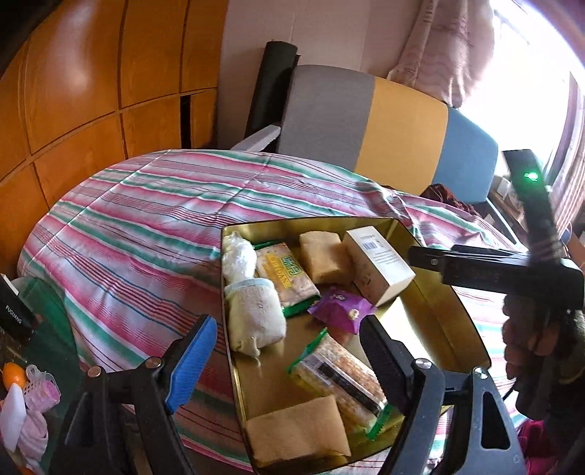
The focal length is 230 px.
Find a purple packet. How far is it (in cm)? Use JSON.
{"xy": [342, 309], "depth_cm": 22.7}
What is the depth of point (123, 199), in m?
0.386
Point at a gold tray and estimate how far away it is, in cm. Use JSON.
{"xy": [429, 319], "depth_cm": 26.5}
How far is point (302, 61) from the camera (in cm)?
85.2
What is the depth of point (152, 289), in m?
0.250
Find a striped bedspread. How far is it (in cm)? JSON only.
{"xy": [128, 246], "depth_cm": 29.5}
